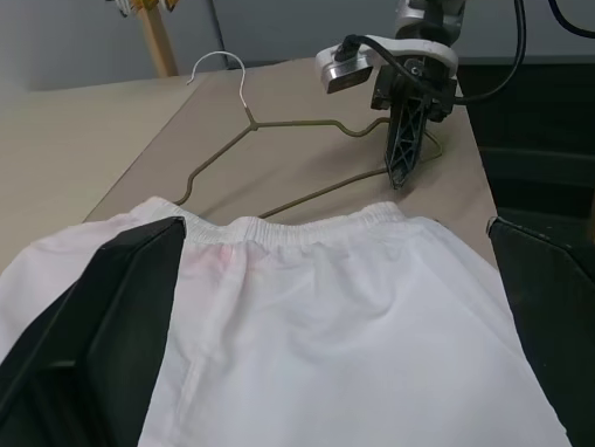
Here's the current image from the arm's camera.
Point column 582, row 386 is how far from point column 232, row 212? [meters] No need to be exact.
about 0.37 meters

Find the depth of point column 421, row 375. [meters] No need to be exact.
about 0.25 meters

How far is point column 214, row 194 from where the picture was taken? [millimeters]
about 450 millimeters

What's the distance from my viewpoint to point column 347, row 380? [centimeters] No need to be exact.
about 26 centimeters

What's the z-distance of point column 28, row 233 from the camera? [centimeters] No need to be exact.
about 46 centimeters

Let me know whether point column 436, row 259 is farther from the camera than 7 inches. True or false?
true

